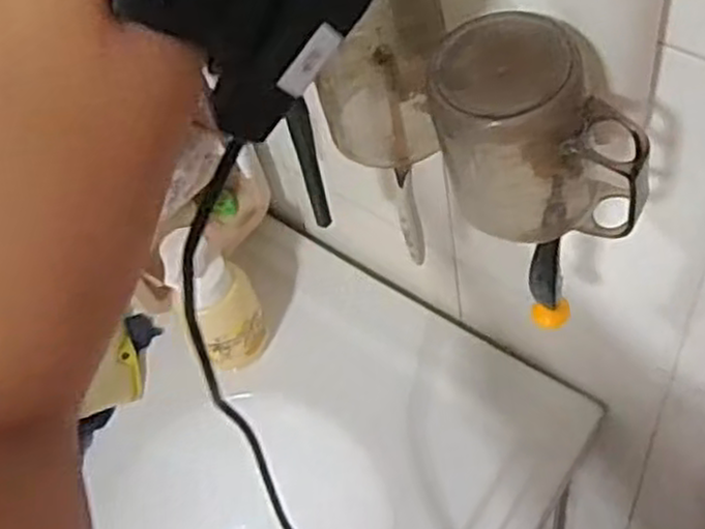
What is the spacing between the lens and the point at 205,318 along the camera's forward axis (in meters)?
0.696

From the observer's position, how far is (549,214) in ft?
1.275

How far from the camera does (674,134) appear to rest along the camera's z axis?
40.4 centimetres

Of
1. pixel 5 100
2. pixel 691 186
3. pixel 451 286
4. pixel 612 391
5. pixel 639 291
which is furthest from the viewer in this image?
pixel 451 286

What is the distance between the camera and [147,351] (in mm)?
798

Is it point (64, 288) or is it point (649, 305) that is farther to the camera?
point (649, 305)

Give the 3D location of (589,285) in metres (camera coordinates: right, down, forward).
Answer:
(0.170, 0.015, 0.555)

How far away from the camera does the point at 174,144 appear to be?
0.223 meters

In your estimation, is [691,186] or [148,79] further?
[691,186]

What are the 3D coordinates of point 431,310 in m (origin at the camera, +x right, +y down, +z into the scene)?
(0.076, 0.041, 0.757)

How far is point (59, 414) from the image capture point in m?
0.228

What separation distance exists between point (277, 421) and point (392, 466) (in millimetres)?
111

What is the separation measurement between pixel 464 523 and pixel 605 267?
0.252m

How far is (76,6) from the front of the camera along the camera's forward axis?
0.191 m

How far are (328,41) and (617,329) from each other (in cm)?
41.4

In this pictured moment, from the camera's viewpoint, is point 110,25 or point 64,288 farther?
point 64,288

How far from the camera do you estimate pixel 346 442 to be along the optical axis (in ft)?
2.374

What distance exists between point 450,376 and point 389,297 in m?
0.101

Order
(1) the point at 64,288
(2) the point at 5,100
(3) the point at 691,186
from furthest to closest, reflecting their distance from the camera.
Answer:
(3) the point at 691,186, (1) the point at 64,288, (2) the point at 5,100

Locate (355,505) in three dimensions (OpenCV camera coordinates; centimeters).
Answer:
(0.6, 19.4, 69.1)

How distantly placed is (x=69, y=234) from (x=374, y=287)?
58.0cm

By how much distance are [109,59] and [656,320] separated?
0.449m

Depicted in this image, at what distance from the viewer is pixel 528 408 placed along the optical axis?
0.684 m
